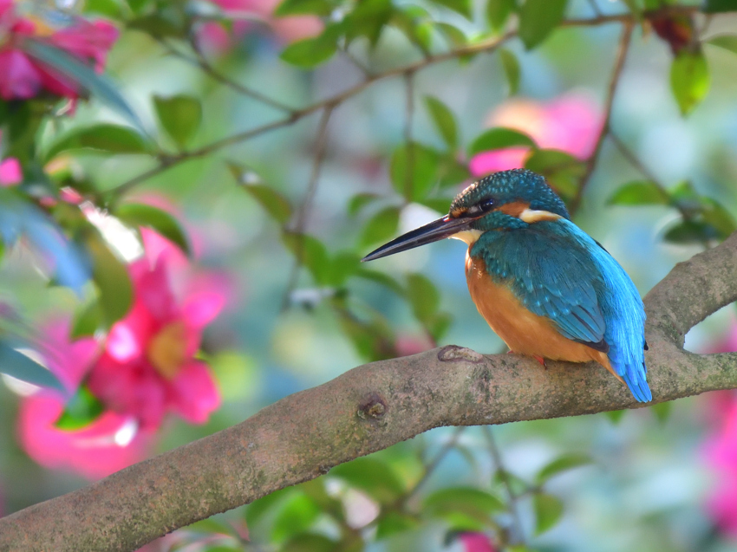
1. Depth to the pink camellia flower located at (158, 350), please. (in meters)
Approx. 0.610 m.
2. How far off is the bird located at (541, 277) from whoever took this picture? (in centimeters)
Approx. 50.6 cm.
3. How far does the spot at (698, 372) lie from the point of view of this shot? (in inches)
Approx. 19.5 in.
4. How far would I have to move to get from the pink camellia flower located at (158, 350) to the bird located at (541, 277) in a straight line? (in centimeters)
Approx. 19.7 cm.
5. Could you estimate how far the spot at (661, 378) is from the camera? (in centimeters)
Approx. 49.7 cm.
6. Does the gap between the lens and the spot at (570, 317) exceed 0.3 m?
Yes.
